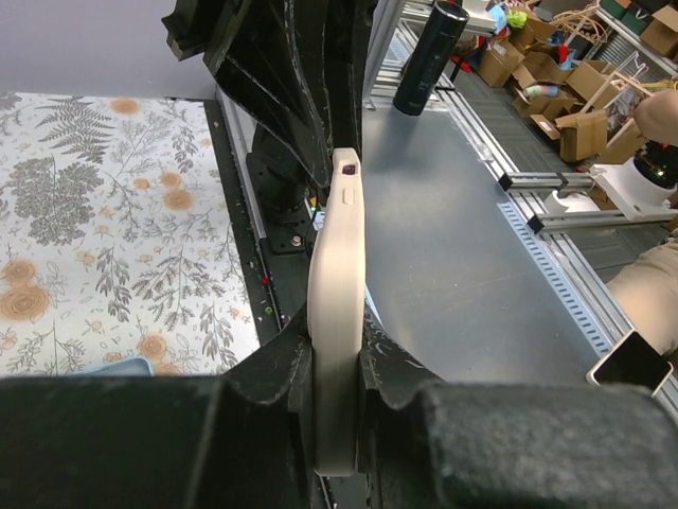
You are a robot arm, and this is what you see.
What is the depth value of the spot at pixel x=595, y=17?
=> 3.362 m
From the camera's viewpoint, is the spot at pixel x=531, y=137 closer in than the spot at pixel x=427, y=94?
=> no
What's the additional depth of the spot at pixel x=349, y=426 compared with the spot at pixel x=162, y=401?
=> 0.065 m
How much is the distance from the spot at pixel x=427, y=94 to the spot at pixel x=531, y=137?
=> 2.243 m
